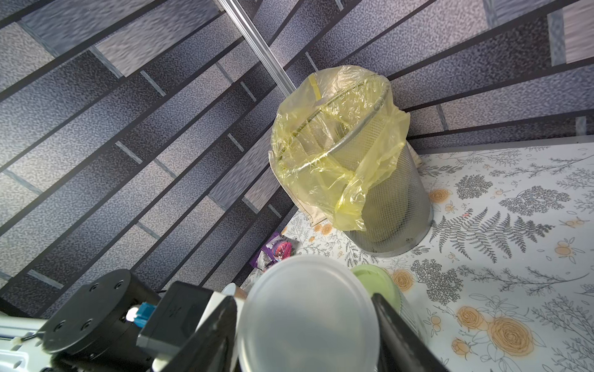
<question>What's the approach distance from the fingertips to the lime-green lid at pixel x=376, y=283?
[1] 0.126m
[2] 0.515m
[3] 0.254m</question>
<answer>[1] 0.126m</answer>
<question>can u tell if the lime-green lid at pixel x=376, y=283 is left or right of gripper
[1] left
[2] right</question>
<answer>[2] right</answer>
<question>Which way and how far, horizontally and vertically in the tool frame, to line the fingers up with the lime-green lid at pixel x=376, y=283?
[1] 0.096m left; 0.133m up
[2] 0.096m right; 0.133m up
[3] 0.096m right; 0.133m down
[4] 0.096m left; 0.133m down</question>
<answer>[3] 0.096m right; 0.133m down</answer>
